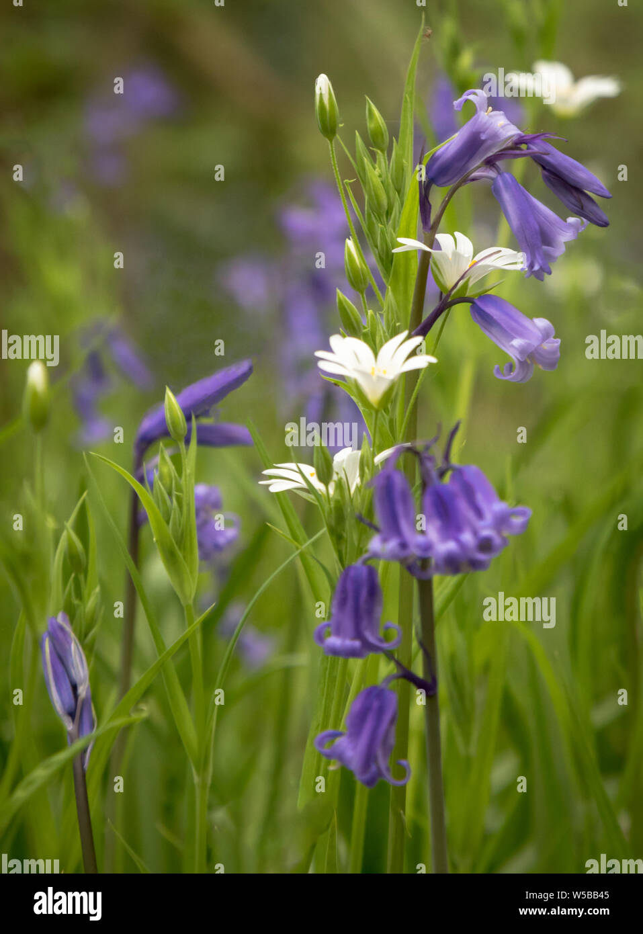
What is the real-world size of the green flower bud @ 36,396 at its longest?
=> 0.014 m
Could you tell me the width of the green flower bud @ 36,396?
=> 0.005 m
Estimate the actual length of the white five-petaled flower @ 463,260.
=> 0.023 m
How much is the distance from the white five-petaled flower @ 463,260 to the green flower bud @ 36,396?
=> 0.086 m
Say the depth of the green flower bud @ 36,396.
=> 0.239 m
